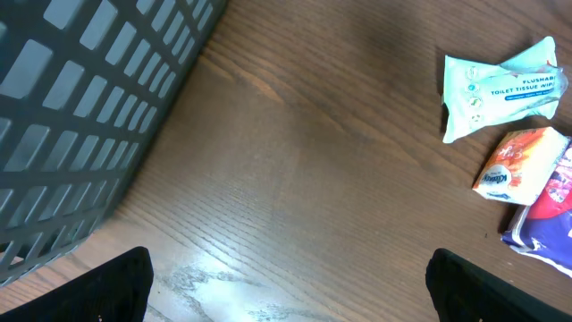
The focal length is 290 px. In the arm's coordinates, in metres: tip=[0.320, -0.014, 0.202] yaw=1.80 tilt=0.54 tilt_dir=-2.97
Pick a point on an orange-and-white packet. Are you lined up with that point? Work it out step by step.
Orange-and-white packet: at (521, 165)
Going straight down, the gripper lands at: (279, 211)
Offset right in the image ≈ 0.223 m
Offset up in the image ≈ 0.048 m
Image right, in the arm's axes = (cos(yaw), sin(yaw)) = (cos(1.80), sin(1.80)) = (-0.227, 0.974)
Image up, in the arm's axes = (-sin(yaw), cos(yaw)) = (-0.974, -0.227)
Move = offset right · image right + offset up · image up = 0.223 · (-0.227, 0.974) + 0.048 · (-0.974, -0.227) = (-0.097, 0.206) m
Target = tip + move = (0.320, -0.014) + (-0.097, 0.206) = (0.223, 0.192) m
Distance to move = √((-0.097)² + 0.206²) = 0.228 m
Lined up (within 0.02 m)? 0.228 ≥ 0.02, so no
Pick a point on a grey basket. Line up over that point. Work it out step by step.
Grey basket: at (98, 56)
Going straight down, the gripper lands at: (279, 211)
Offset right in the image ≈ -0.106 m
Offset up in the image ≈ 0.098 m
Image right, in the arm's axes = (cos(yaw), sin(yaw)) = (cos(1.80), sin(1.80)) = (-0.227, 0.974)
Image up, in the arm's axes = (-sin(yaw), cos(yaw)) = (-0.974, -0.227)
Move = offset right · image right + offset up · image up = -0.106 · (-0.227, 0.974) + 0.098 · (-0.974, -0.227) = (-0.071, -0.125) m
Target = tip + move = (0.320, -0.014) + (-0.071, -0.125) = (0.249, -0.139) m
Distance to move = √((-0.071)² + (-0.125)²) = 0.144 m
Lined up before the move (within 0.02 m)? 0.144 ≥ 0.02, so no
